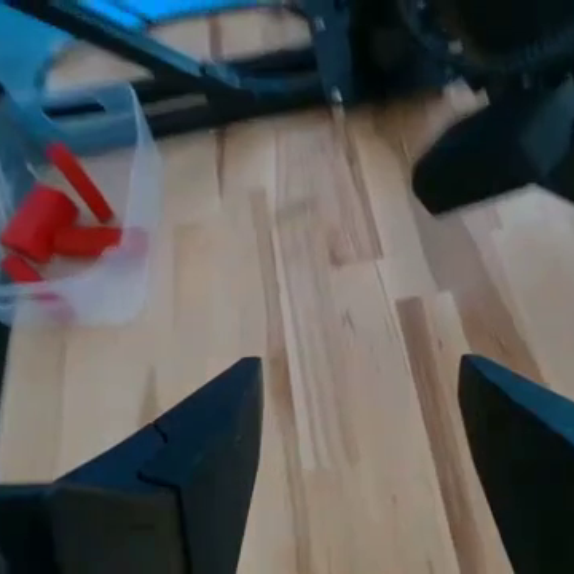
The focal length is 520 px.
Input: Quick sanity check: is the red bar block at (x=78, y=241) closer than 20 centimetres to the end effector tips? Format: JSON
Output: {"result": false}
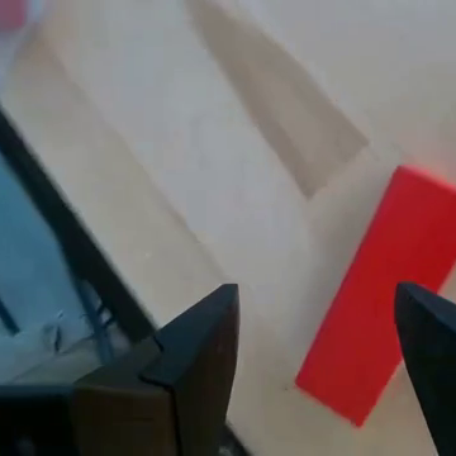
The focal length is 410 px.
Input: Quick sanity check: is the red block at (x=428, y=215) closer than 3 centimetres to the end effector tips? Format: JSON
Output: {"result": false}
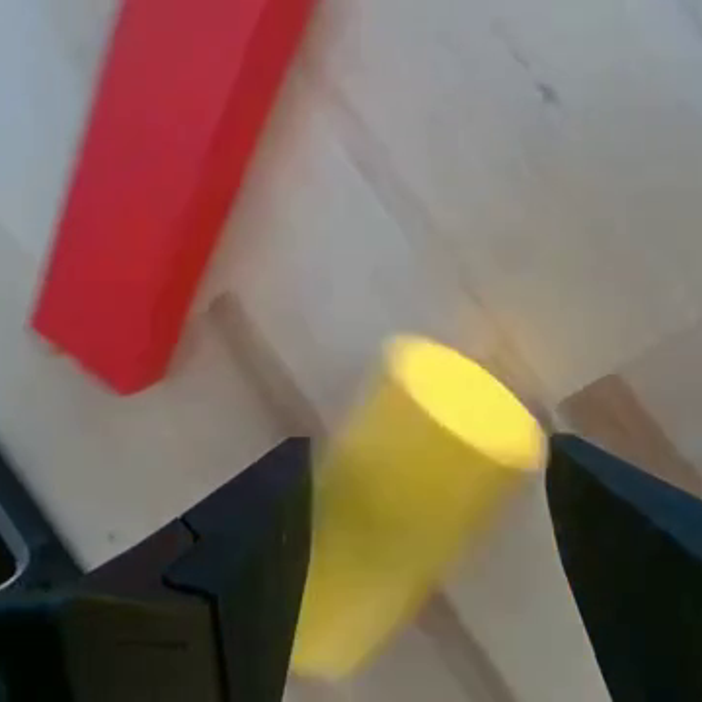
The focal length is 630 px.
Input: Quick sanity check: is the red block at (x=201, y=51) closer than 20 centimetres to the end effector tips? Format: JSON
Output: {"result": true}
